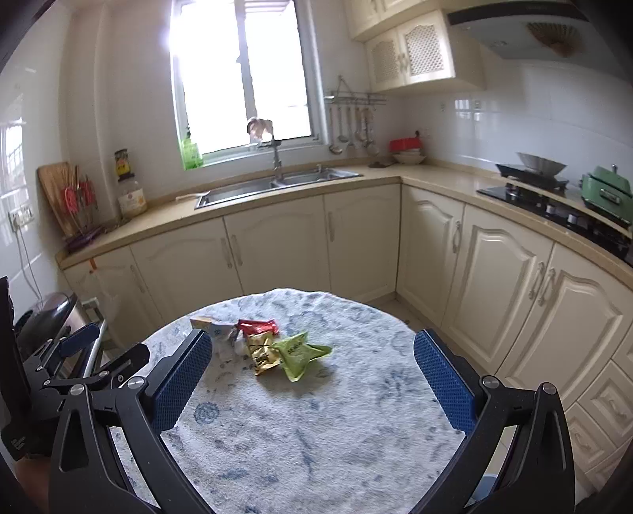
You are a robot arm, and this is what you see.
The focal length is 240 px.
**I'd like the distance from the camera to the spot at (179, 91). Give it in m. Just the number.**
1.04

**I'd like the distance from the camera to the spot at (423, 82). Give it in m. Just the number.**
0.96

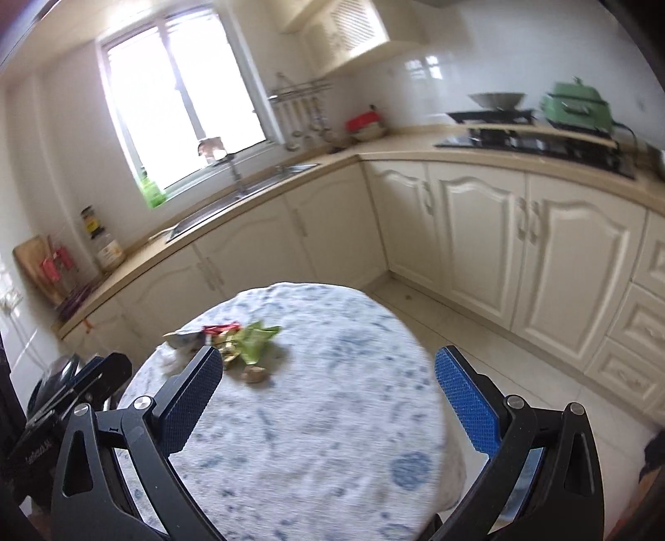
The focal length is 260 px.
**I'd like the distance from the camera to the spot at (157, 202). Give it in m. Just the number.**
1.20

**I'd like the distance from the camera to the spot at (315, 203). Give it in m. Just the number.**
1.10

